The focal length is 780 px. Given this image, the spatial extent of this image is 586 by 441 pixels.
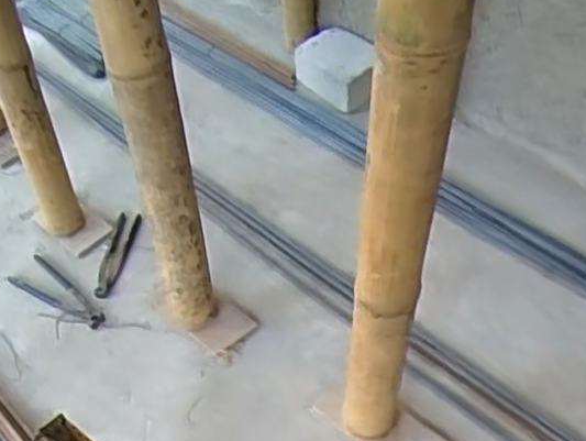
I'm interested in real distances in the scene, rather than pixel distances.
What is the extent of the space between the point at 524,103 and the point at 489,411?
0.627 m

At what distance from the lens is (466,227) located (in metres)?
1.575

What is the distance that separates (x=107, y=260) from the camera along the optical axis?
159.7 centimetres

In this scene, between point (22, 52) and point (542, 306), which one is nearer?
point (22, 52)

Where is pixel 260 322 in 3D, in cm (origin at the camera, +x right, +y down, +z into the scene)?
(-6.5, 20.2, 153.2)

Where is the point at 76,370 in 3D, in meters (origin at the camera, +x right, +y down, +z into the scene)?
(-0.404, 0.279, 1.442)

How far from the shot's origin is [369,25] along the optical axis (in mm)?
1738

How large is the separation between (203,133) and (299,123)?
22.2 cm

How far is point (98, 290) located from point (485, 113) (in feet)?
3.007

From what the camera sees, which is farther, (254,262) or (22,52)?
(254,262)

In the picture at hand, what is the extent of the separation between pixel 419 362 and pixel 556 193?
0.500 metres

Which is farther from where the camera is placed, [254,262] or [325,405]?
[254,262]

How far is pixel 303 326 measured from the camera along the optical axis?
5.031 ft

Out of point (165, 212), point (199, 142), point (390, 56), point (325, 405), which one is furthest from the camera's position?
point (199, 142)

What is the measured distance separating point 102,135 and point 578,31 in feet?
3.468

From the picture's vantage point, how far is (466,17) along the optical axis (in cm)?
67.1

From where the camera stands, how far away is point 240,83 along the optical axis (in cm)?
188.4

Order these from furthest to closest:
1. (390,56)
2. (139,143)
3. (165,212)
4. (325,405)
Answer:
(325,405), (165,212), (139,143), (390,56)

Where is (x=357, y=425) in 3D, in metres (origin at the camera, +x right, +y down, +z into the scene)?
(0.108, 0.342, 1.298)

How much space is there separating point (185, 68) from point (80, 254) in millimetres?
524

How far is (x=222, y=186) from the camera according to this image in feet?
5.538

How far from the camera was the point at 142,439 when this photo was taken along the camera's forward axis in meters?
1.330

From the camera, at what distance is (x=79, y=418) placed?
1357mm
